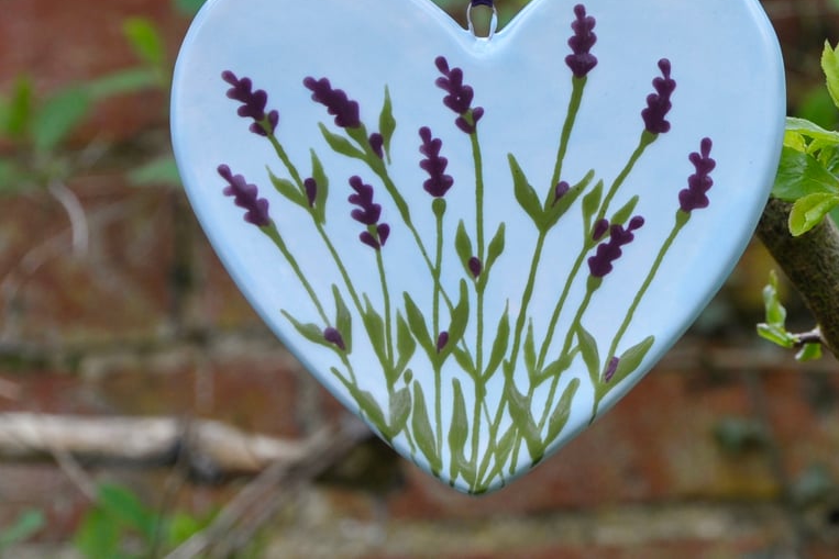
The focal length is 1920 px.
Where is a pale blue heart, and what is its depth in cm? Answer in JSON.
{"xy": [481, 185], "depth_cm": 38.6}
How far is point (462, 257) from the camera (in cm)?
38.7
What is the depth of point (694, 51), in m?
0.38
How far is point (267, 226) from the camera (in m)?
0.39
